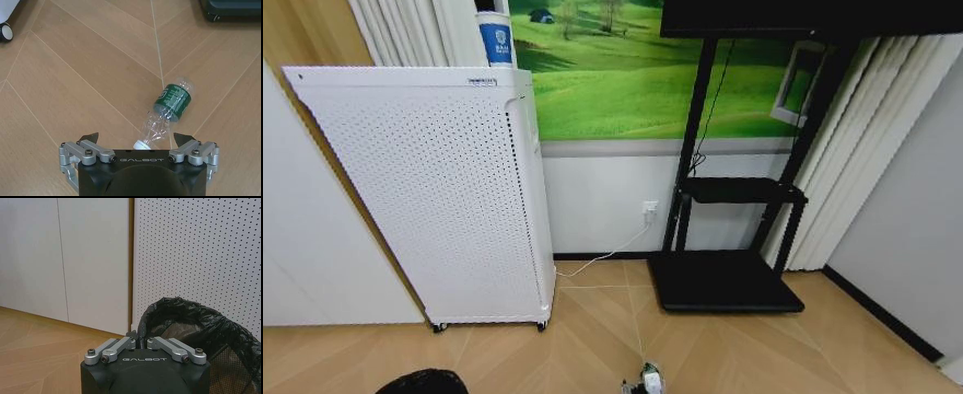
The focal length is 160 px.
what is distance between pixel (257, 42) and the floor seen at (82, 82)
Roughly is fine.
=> 474 mm.
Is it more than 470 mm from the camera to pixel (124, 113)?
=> No.
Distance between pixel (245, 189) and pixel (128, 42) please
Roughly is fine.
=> 405 mm.
